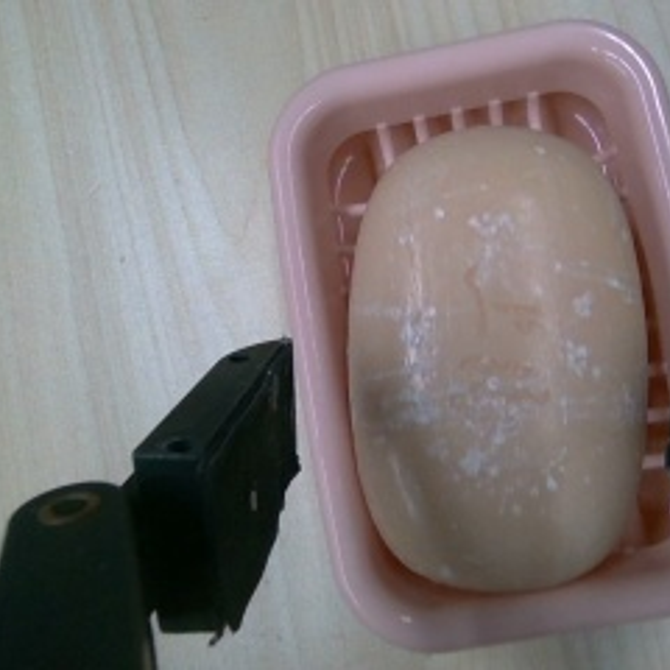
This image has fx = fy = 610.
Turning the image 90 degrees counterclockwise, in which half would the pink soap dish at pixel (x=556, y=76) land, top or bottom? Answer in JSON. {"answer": "top"}
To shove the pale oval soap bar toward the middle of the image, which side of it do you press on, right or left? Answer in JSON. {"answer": "right"}
